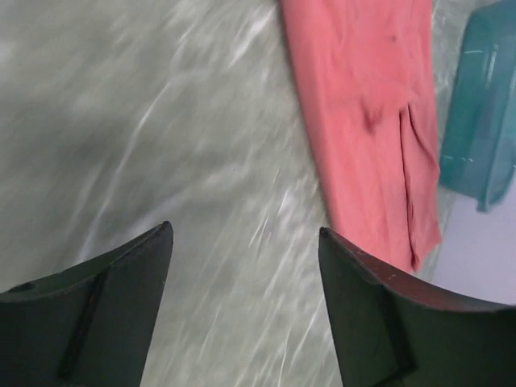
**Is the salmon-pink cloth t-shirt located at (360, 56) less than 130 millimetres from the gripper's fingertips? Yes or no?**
no

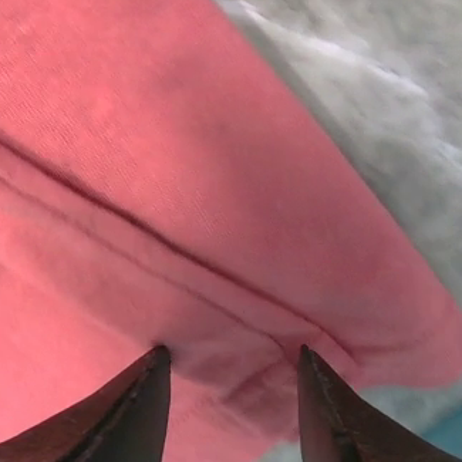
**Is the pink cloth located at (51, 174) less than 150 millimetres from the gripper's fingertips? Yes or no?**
yes

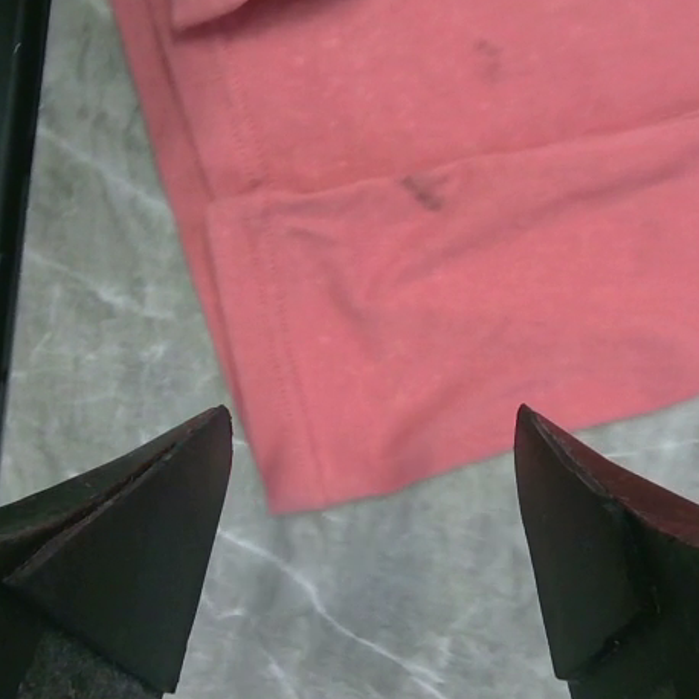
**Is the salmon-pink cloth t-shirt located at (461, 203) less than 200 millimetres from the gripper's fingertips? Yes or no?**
yes

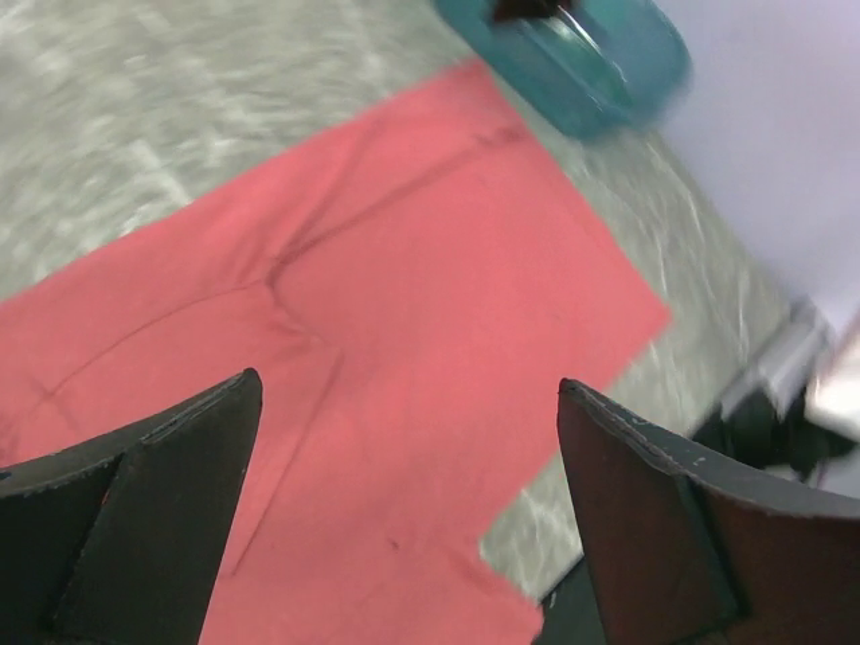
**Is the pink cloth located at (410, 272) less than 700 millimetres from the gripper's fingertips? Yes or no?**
yes

